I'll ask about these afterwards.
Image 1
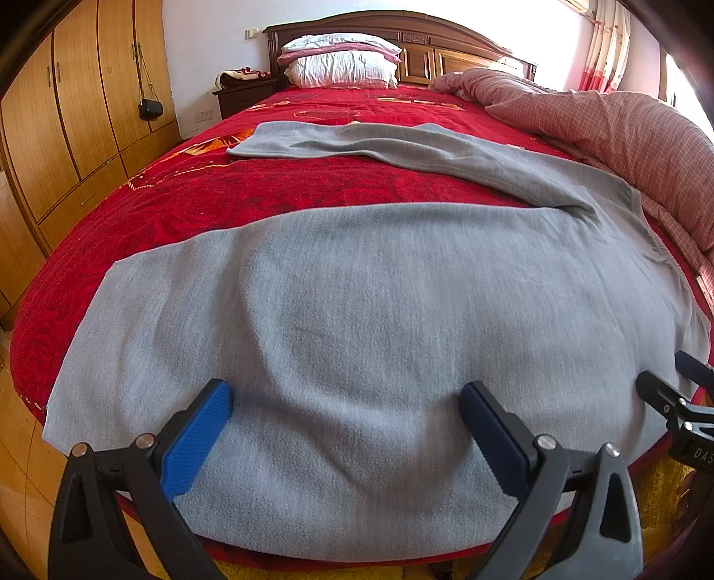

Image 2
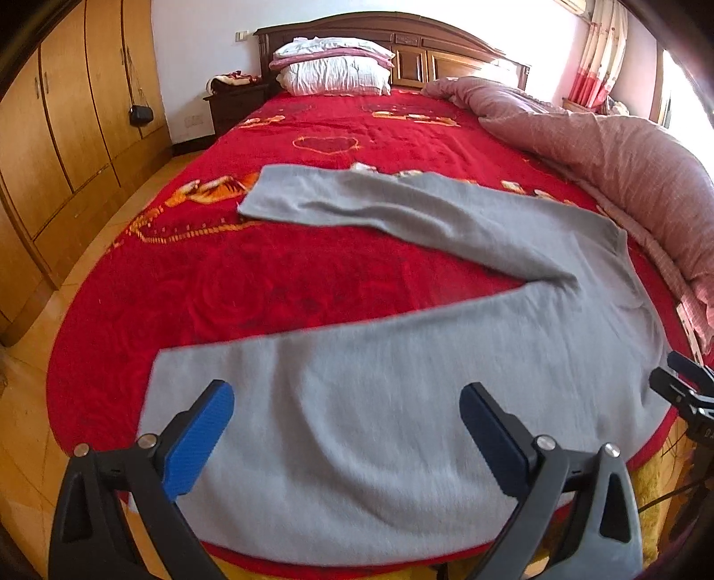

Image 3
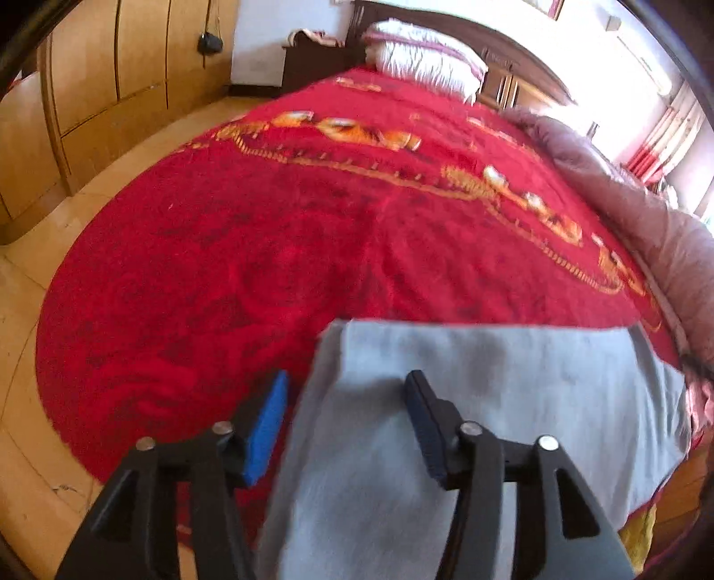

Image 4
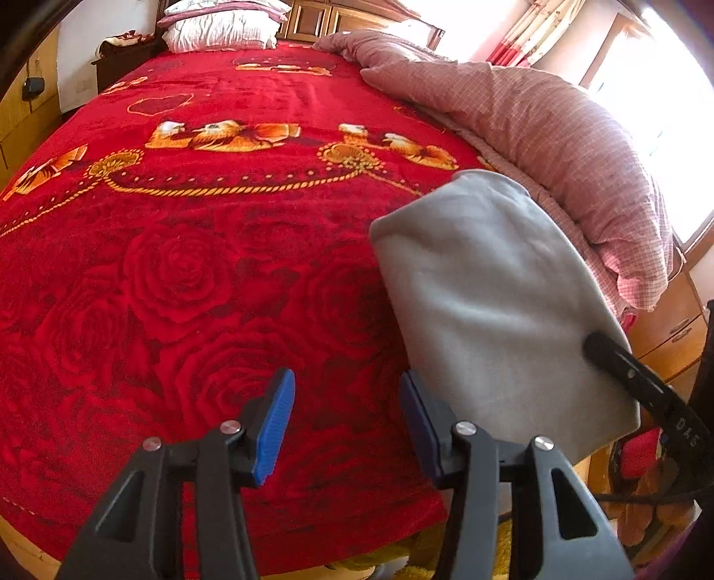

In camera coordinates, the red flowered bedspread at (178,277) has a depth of 159 millimeters.
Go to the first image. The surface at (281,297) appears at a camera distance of 119 millimeters.
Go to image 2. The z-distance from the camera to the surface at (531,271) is 227 millimeters.
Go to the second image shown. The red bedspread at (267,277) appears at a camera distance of 236 millimeters.
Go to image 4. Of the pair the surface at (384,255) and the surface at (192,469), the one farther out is the surface at (384,255).
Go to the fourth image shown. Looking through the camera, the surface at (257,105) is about 347 millimeters away.
